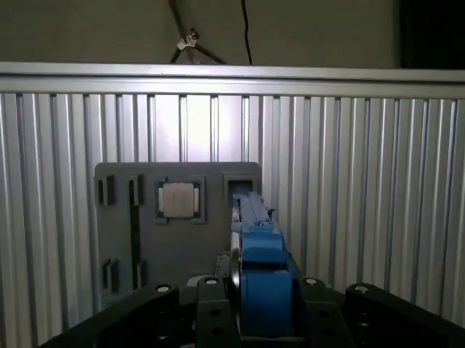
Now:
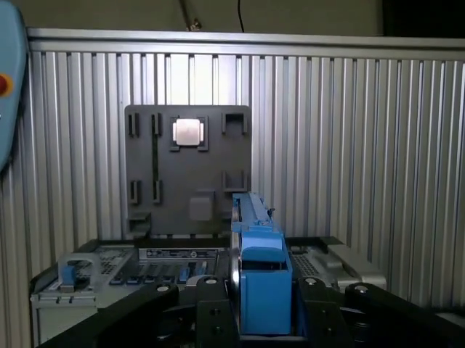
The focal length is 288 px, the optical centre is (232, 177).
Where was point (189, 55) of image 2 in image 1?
[180, 95]
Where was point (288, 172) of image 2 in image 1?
[310, 246]
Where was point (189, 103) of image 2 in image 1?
[180, 157]
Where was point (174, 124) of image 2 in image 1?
[160, 189]
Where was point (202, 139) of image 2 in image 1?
[197, 209]
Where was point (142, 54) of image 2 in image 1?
[117, 95]
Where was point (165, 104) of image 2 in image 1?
[148, 160]
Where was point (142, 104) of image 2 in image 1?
[118, 160]
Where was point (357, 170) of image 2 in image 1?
[399, 240]
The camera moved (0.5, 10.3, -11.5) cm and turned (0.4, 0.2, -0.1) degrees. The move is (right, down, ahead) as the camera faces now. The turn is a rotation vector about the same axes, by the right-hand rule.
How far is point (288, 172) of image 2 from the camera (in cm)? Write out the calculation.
In image 1: (310, 246)
Lens distortion: small
Corrected for the turn = (310, 246) rotated by (-0.4, -0.2, 0.1) degrees = (309, 248)
Shift in y = 248 - 172 = 76 px
Pixels from centre = 248 - 177 = 71 px
Depth = (focal length · move down - pixels from centre · move ahead) / shift = (288 · 10.3 - 71 · (-11.5)) / 76 = (2966.4 - (-816.5)) / 76 = 3782.9 / 76 = 49.8 cm
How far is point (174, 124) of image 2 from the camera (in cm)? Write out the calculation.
In image 1: (160, 189)
Lens distortion: small
Corrected for the turn = (160, 189) rotated by (-0.4, -0.2, 0.1) degrees = (159, 191)
Shift in y = 191 - 124 = 67 px
Pixels from centre = 191 - 177 = 14 px
Depth = (focal length · move down - pixels from centre · move ahead) / shift = (288 · 10.3 - 14 · (-11.5)) / 67 = (2966.4 - (-161)) / 67 = 3127.4 / 67 = 46.7 cm
